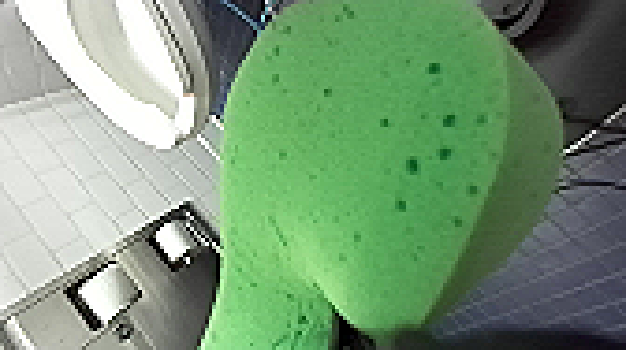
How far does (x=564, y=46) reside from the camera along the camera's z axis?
304mm

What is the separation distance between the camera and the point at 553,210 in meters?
0.675
